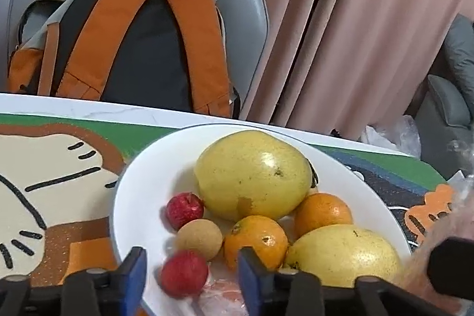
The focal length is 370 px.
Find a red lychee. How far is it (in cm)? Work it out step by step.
Position in the image: (183, 274)
Endpoints: (169, 296), (197, 255)
Span in pixels = √((197 − 169)² + (296 − 255)²) = 50 px
Actual span ≈ 2.6 cm
Distance from the camera = focal length × actual span / span in pixels = 370 × 2.6 / 50 = 19.2 cm
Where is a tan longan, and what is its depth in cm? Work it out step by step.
Position in the image: (199, 237)
Endpoints: (178, 230), (221, 244)
Span in pixels = √((221 − 178)² + (244 − 230)²) = 45 px
Actual span ≈ 2.7 cm
Distance from the camera = focal length × actual span / span in pixels = 370 × 2.7 / 45 = 22.2 cm
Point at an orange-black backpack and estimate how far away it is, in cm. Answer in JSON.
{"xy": [128, 45], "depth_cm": 53.7}
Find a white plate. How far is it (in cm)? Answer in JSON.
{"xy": [143, 179], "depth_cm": 23.3}
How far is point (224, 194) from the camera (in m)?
0.229
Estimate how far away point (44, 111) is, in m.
0.319
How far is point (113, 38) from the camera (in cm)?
53.1
